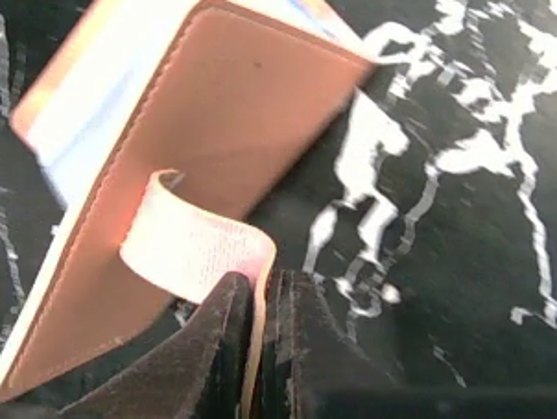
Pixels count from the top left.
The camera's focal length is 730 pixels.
Depth check: is point [262, 264] in front of point [87, 384] from the camera's point of view?
1: Yes
2: No
1: Yes
How far is point [493, 71] to point [419, 359]?
1: 255 millimeters
2: 45 millimeters
3: 80 millimeters
4: 143 millimeters
3: 80 millimeters
Check which of point [2, 187] and point [419, 359] is farther from the camera.
1: point [2, 187]
2: point [419, 359]
1: point [2, 187]
How much distance lies between point [262, 264] and point [2, 187], point to point?
1: 15 millimeters
2: 69 millimeters
3: 32 millimeters
4: 149 millimeters
4: 149 millimeters
what is distance of point [493, 71] to the camera
1: 288 millimeters
2: 188 millimeters
2: 188 millimeters
